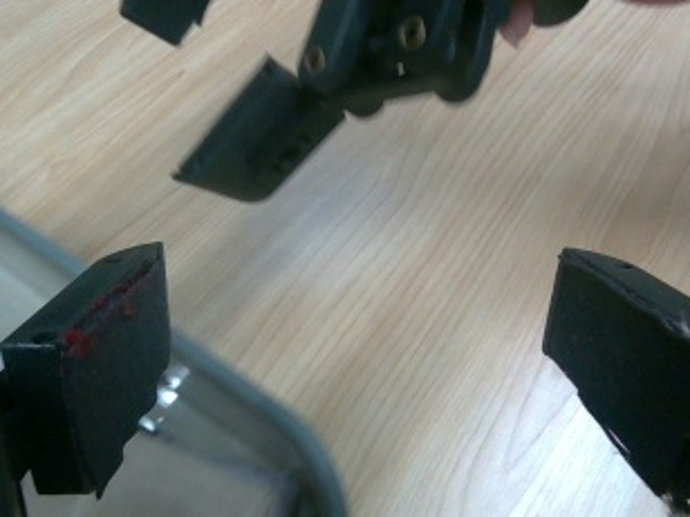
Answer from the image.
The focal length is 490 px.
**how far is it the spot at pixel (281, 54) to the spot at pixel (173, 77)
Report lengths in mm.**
about 74 millimeters

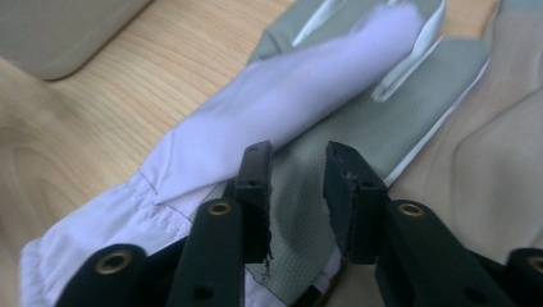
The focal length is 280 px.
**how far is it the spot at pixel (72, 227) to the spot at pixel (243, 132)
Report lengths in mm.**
about 73 millimeters

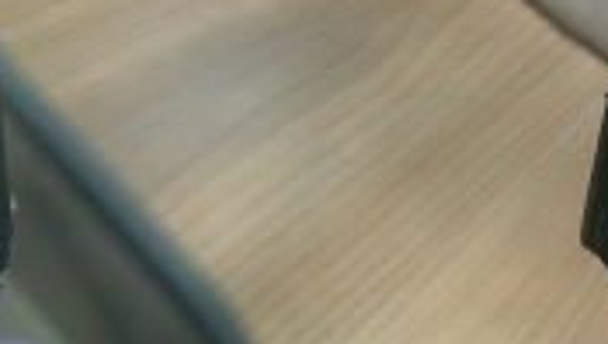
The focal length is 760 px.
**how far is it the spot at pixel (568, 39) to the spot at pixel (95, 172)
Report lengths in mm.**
about 246 millimeters

